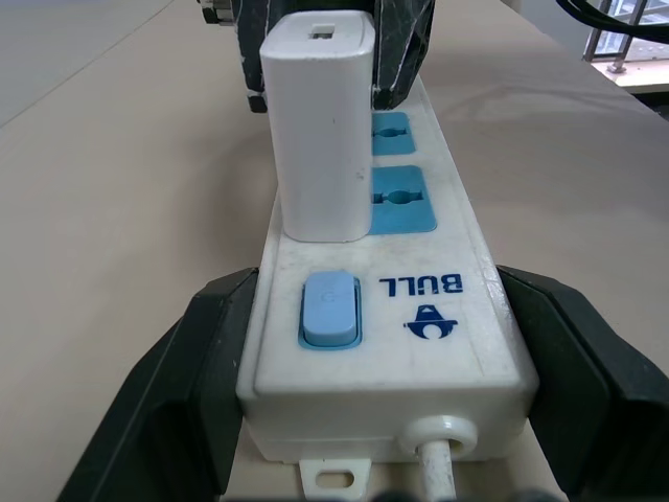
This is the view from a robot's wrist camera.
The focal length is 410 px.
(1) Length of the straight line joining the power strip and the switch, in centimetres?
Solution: 2.4 cm
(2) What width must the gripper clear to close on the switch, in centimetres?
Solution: 1.2 cm
